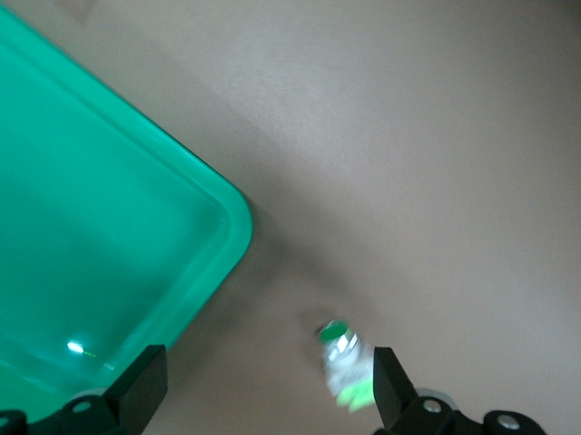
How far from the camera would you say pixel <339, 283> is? 29.0 cm
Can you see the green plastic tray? yes
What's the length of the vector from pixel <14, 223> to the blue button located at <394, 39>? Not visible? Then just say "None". None
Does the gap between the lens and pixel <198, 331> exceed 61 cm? no
